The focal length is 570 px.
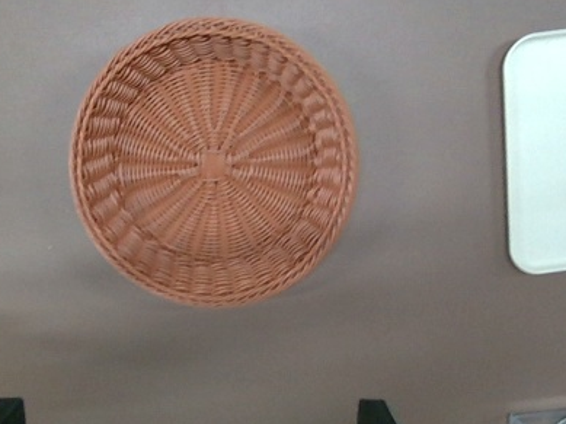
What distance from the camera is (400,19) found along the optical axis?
0.62 meters

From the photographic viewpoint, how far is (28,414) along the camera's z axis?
658mm

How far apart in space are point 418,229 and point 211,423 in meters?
0.34

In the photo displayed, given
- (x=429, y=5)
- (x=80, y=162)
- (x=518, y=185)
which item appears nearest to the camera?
(x=80, y=162)

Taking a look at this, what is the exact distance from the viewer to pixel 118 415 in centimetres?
66.8

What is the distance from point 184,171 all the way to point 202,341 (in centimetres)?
20.4

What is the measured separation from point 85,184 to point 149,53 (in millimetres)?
148

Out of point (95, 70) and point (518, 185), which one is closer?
point (95, 70)

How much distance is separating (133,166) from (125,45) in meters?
0.13

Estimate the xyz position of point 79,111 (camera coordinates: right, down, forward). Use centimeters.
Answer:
(-20.4, -10.0, 55.1)

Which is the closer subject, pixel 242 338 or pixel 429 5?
pixel 429 5

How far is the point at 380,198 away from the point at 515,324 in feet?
0.74

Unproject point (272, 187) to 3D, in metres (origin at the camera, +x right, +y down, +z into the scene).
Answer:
(-0.012, -0.027, 0.622)

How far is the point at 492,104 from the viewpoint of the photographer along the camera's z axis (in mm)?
641

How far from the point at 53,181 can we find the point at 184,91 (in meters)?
0.18

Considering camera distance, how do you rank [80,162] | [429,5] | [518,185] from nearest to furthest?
1. [80,162]
2. [429,5]
3. [518,185]

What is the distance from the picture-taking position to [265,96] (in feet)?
1.98

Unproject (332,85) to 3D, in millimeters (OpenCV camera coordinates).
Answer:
(47, -124, 563)

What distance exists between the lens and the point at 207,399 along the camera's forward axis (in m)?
0.67

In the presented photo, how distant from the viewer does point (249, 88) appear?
1.975 ft

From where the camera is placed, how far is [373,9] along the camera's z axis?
2.009 feet

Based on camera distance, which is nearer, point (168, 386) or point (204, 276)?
point (204, 276)

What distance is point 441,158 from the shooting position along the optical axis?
2.122 ft
